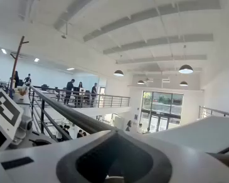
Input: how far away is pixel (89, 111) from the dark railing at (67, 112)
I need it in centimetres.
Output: 496
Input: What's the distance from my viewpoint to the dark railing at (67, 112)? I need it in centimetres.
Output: 65
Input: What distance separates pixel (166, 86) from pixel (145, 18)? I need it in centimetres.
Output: 460
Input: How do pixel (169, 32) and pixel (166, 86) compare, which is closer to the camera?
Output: pixel (169, 32)
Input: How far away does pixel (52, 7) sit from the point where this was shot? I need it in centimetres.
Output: 219
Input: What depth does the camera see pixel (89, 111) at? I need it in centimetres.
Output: 538
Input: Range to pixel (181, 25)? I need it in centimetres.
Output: 240
